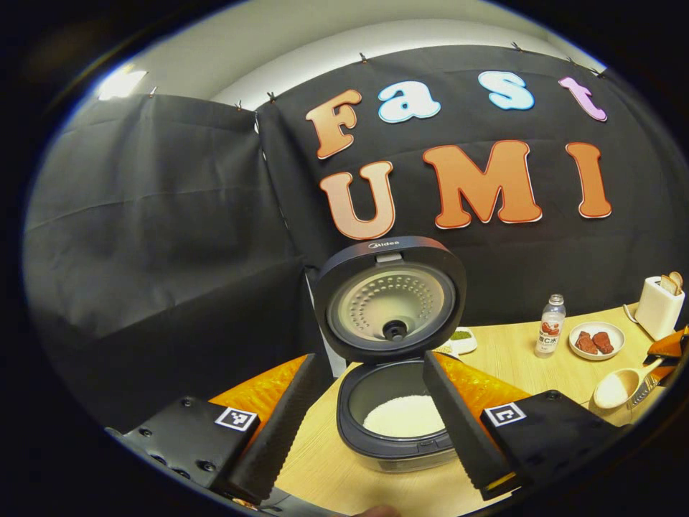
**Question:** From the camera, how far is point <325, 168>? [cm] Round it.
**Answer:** 88 centimeters

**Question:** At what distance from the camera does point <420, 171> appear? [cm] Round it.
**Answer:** 67 centimeters

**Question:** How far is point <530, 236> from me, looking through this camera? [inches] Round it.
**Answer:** 20 inches

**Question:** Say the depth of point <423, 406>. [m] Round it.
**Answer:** 0.32 meters

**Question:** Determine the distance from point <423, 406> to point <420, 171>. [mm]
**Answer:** 733 millimeters

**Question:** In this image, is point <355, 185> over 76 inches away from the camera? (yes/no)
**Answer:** No

